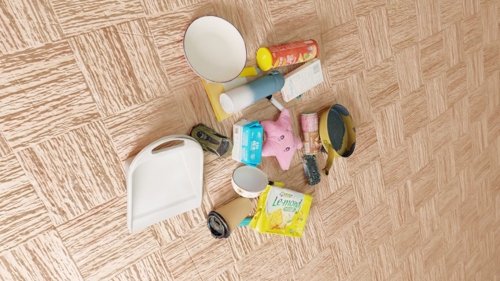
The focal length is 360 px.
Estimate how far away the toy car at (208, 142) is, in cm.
105.3
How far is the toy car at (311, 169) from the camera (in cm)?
130.3
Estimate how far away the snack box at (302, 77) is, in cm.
119.2
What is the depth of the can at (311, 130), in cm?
126.2
